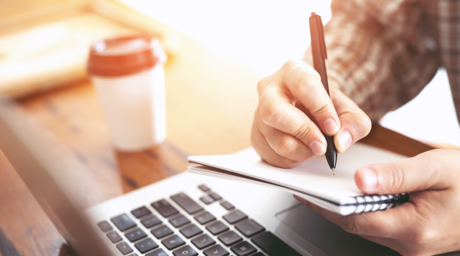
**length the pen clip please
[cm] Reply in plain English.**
My estimate is 3.8 cm.

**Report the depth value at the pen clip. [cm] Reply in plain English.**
Maybe 47.7 cm.

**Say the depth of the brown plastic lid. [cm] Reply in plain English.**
Roughly 58.2 cm from the viewpoint.

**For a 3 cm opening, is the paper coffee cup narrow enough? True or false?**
false

